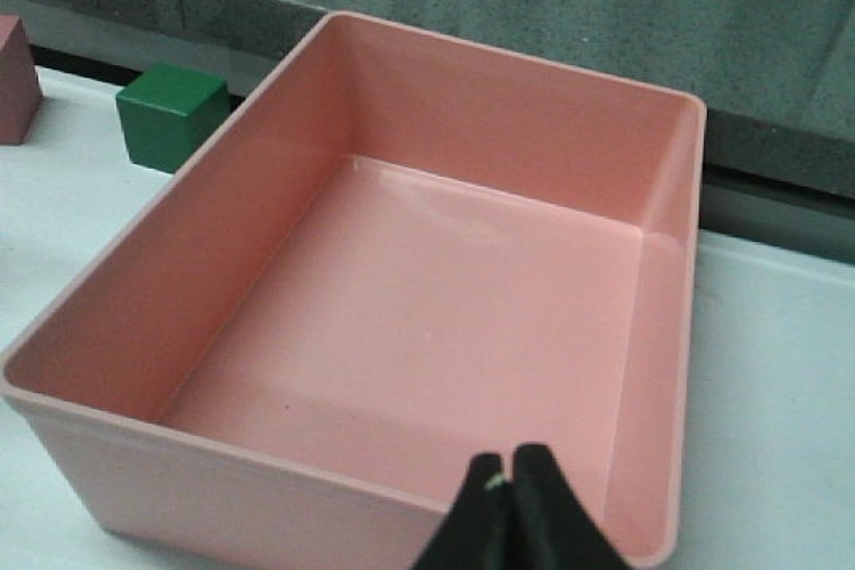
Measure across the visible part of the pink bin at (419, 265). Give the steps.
True span: about 23.9 cm
Opposite edges: (110, 246), (686, 385)
Span in pixels = sqrt((686 - 110)^2 + (385 - 246)^2) = 593 px
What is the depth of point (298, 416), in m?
0.389
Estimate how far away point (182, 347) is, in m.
0.385
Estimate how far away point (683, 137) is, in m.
0.483
